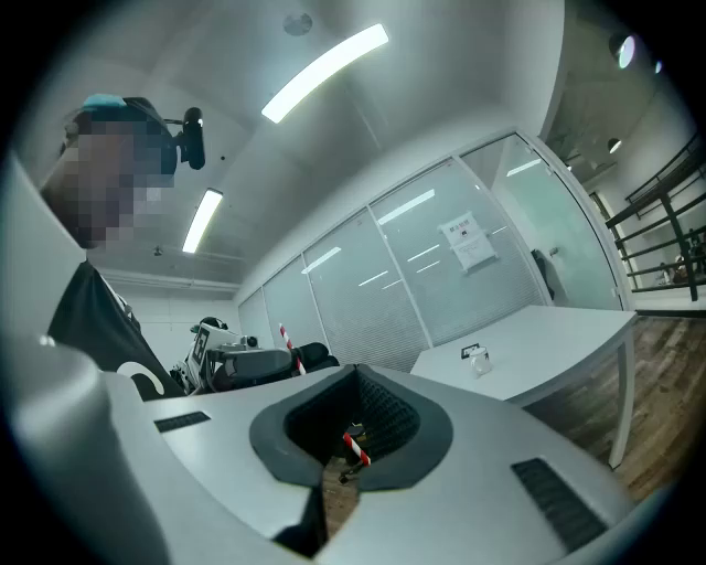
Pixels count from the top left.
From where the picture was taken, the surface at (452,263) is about 1.380 meters away.
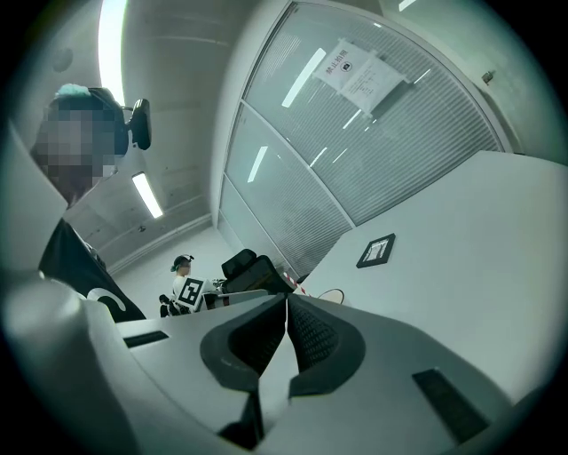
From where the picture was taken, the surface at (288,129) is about 0.948 meters away.
